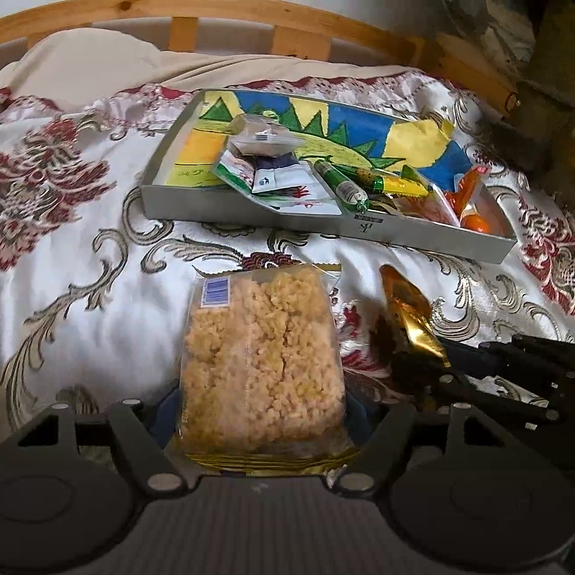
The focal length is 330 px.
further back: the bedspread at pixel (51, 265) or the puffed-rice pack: bedspread
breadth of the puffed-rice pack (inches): 2.7
